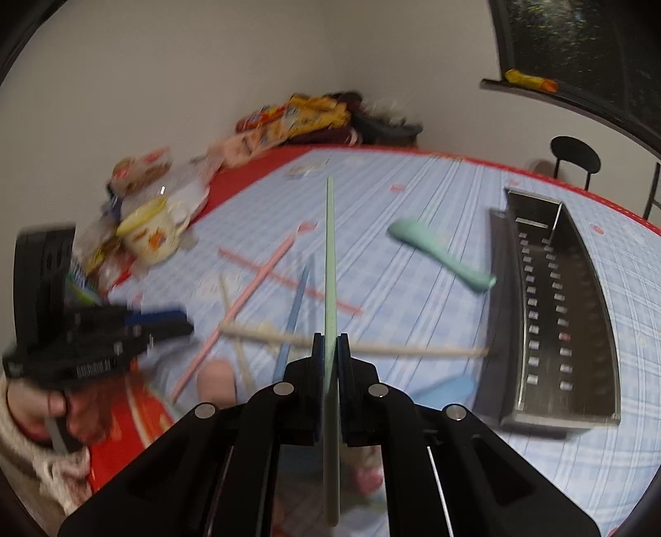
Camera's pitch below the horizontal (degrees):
41
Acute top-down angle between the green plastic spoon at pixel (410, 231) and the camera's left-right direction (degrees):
59
